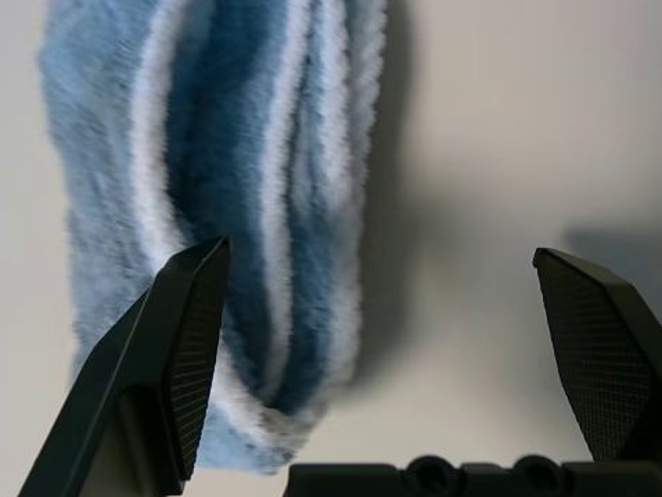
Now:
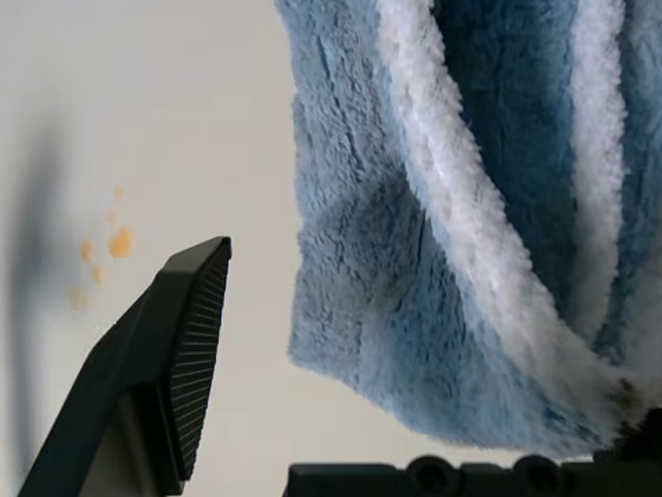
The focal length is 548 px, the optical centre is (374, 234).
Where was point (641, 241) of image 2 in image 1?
[309, 322]
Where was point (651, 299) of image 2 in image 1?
[313, 356]
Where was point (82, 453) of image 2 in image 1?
on the gripper
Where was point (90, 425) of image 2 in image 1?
on the gripper
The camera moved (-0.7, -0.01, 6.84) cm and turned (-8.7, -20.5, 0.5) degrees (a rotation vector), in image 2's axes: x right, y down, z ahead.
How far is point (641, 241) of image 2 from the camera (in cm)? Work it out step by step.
Same point in image 1: (309, 322)
Lens distortion: small
Without the rotation = (309, 322) rotated by (8.7, 20.5, -0.5) degrees = (508, 238)
Disparity in x = 508 - 641 = -133 px
Pixels from centre = 508 - 374 = 134 px
Depth = (focal length × move right - pixels from centre × move ahead) / disparity = (548 × (-0.7) - 134 × 6.84) / (-133) = (-383.6 - 916.56) / (-133) = -1300.16 / (-133) = 9.8 cm
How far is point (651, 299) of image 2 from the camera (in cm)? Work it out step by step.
Same point in image 1: (313, 356)
Lens distortion: small
Without the rotation = (313, 356) rotated by (8.7, 20.5, -0.5) degrees = (512, 272)
Disparity in x = 512 - 651 = -139 px
Pixels from centre = 512 - 374 = 138 px
Depth = (focal length × move right - pixels from centre × move ahead) / disparity = (548 × (-0.7) - 138 × 6.84) / (-139) = (-383.6 - 943.92) / (-139) = -1327.52 / (-139) = 9.6 cm
